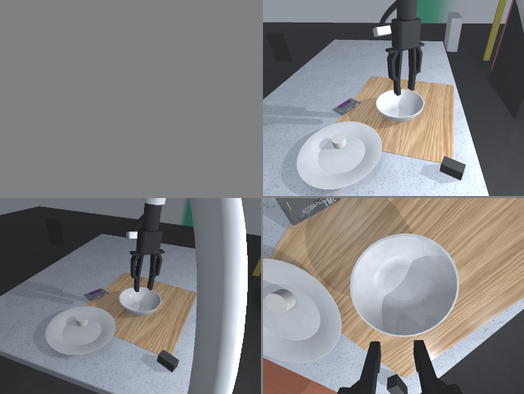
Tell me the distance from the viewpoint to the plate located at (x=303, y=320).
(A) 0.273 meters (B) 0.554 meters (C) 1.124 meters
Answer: A
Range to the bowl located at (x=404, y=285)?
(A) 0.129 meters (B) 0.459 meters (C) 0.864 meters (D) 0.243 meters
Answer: D
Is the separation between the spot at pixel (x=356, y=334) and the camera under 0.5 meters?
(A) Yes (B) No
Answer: A
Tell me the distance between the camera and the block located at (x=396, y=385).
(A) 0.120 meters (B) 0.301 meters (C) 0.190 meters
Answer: B
